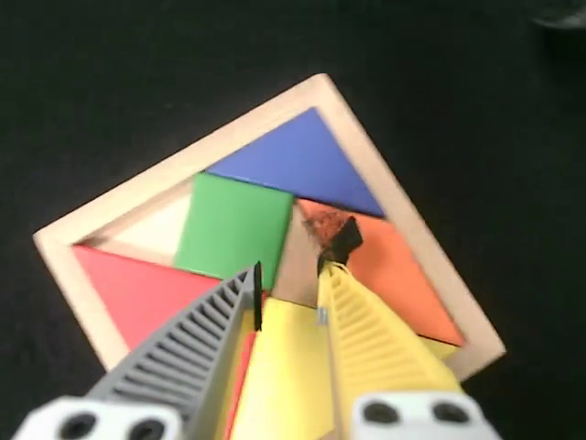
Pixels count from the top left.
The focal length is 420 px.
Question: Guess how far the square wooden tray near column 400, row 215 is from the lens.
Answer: Around 15.3 cm.

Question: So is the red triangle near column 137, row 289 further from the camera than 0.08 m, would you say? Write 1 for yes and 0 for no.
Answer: 1

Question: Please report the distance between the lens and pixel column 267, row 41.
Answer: Around 16.4 cm.

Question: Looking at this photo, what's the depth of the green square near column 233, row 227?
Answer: Around 14.8 cm.

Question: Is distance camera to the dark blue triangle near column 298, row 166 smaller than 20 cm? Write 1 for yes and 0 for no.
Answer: 1

